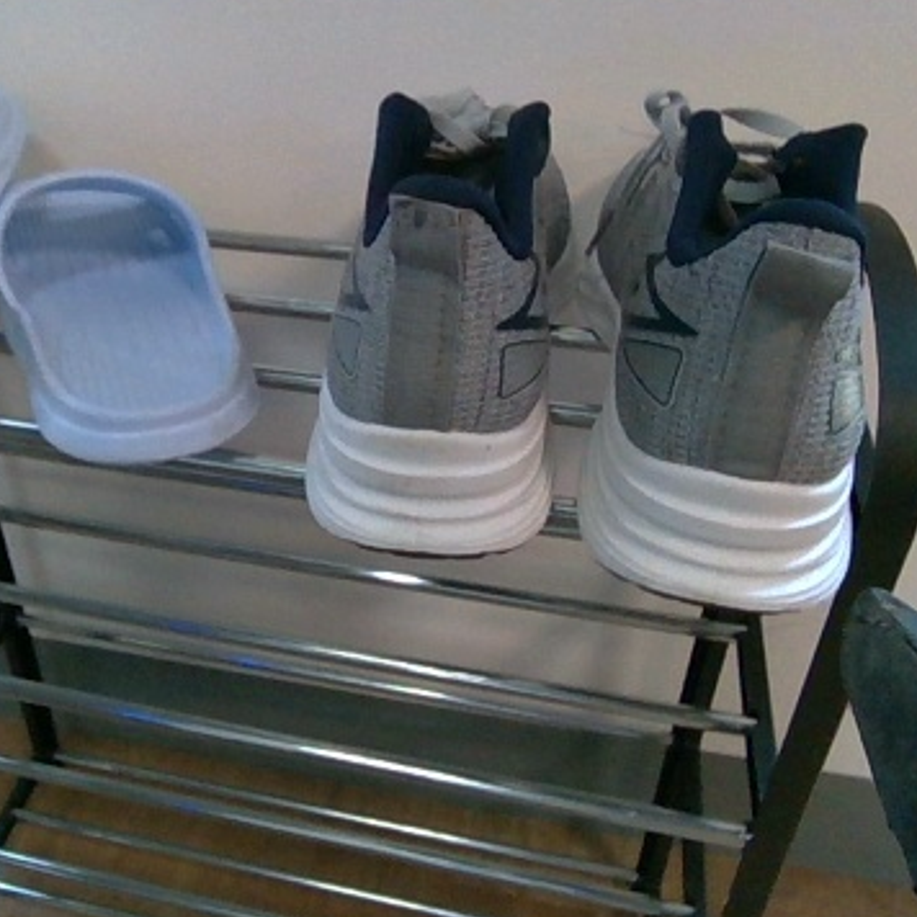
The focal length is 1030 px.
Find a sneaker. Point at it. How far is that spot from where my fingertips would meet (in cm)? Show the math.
Where the fingertips would meet: pixel (416, 616), depth: about 10.0 cm
Sneaker: pixel (722, 284), depth: about 27.4 cm
Forward = object depth - fingertip depth = 27.4 - 10.0 = 17.4 cm
Right of the fingertips: about 9.6 cm
Down from the fingertips: about -5.0 cm
Straight-line distance = sqrt(forward^2 + right^2 + down^2) = sqrt(17.4^2 + 9.6^2 + (-5.0)^2) = 20.5 cm
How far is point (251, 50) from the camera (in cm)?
52.2
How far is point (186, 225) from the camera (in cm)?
47.6
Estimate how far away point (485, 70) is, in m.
0.500
